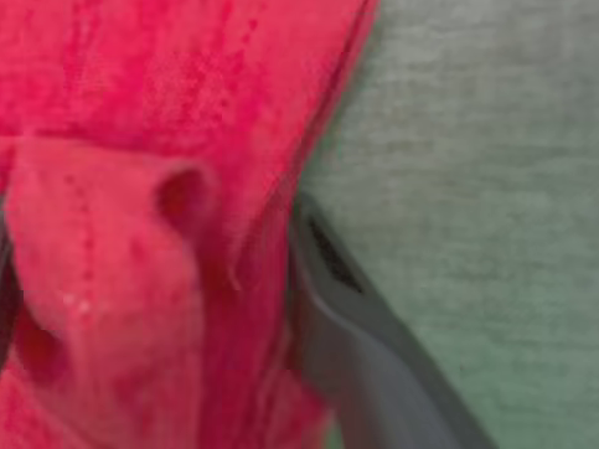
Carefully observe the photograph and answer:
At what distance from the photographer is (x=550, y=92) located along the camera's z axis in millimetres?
97

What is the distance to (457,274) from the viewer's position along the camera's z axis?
3.94 inches

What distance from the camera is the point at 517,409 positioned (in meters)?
0.102

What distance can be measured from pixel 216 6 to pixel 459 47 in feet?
0.122

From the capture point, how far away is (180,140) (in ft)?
0.331

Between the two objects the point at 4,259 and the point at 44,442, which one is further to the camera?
the point at 44,442

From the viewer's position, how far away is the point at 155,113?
10.1cm

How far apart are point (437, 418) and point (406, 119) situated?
0.044 m

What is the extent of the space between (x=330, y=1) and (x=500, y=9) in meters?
0.024

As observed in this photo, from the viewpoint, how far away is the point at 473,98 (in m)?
0.097

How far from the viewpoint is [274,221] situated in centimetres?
9.9

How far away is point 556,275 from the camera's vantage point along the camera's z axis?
3.92 inches

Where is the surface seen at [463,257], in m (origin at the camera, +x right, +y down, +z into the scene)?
(0.023, 0.005, 0.100)

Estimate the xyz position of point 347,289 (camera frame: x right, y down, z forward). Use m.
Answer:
(0.006, 0.009, 0.090)

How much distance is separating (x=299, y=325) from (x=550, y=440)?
0.134 feet

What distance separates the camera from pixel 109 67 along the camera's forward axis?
100 millimetres

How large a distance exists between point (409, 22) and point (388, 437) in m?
0.059

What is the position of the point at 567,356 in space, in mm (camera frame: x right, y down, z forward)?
(37, 19, 101)
